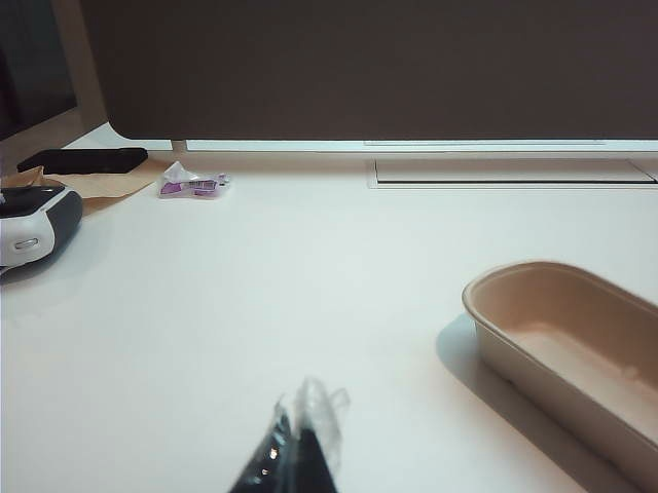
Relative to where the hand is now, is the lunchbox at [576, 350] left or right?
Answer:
Easy: right.
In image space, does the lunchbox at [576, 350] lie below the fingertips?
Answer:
No.
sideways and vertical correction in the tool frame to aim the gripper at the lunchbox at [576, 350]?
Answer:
Move 0.178 m right and 0.148 m down.
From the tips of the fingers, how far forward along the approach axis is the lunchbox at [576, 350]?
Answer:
Still 0.195 m.
